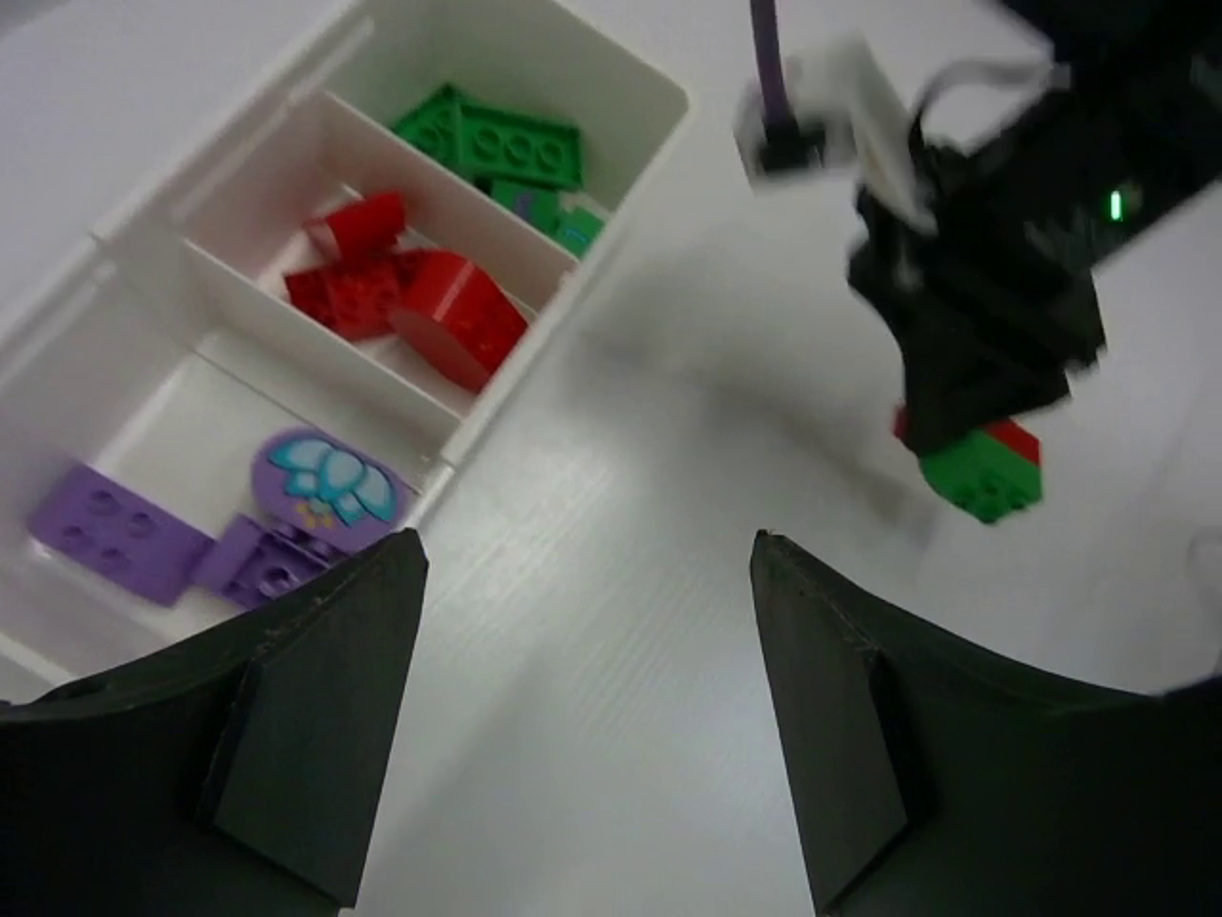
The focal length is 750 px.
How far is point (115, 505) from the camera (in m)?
0.29
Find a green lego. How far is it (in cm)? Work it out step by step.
Pixel: (537, 205)
Edge pixels: (501, 179), (558, 218)
Apparent size = sqrt((558 - 501)^2 + (218 - 179)^2) = 69 px
Real size: about 3.1 cm
Depth = focal length * real size / apparent size = 750 * 3.1 / 69 = 33.7 cm
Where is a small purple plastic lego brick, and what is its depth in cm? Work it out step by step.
Pixel: (104, 526)
Edge pixels: (50, 496), (192, 577)
Apparent size = sqrt((192 - 50)^2 + (577 - 496)^2) = 163 px
Real size: about 6.0 cm
Depth = focal length * real size / apparent size = 750 * 6.0 / 163 = 27.6 cm
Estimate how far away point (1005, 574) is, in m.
0.41
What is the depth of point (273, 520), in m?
0.30
